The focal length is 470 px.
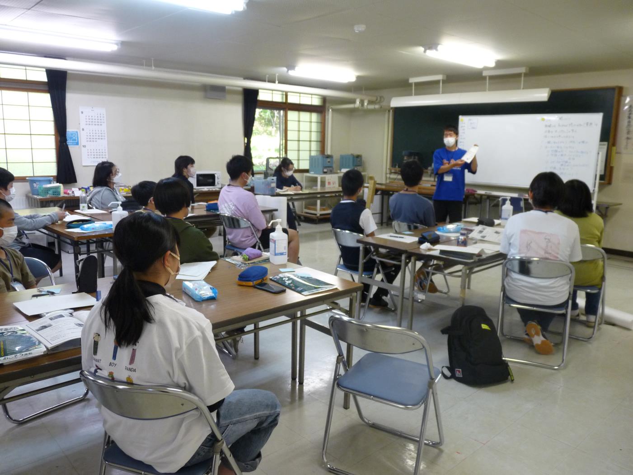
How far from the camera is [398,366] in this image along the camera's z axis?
83.4 inches

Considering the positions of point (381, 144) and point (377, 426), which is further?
point (381, 144)

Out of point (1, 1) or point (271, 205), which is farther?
point (271, 205)

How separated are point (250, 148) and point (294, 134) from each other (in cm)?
115

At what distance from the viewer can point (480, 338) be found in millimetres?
2752

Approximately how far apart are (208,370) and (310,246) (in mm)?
5058

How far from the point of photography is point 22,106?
6168 millimetres

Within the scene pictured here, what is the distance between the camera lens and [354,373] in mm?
2039

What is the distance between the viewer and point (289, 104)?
8.73m

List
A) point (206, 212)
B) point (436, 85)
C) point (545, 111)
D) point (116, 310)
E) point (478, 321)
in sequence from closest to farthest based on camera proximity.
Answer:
point (116, 310) → point (478, 321) → point (206, 212) → point (545, 111) → point (436, 85)

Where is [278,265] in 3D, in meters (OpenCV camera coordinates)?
(-0.21, 0.15, 2.57)

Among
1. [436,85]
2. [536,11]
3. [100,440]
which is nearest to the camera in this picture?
[100,440]

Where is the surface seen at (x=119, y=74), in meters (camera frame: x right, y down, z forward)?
(-2.49, -2.07, 6.00)

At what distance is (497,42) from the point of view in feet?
15.5

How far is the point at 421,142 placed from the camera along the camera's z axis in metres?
8.23

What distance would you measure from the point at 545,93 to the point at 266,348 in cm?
495

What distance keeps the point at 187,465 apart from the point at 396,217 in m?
3.10

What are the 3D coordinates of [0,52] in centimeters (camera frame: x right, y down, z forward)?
(-351, -205, 524)

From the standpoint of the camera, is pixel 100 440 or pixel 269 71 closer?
pixel 100 440

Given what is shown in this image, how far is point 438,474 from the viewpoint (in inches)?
78.1

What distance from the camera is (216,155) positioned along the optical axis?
7.91 m

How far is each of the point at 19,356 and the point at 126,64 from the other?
20.5 ft

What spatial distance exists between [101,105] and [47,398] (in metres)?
5.22
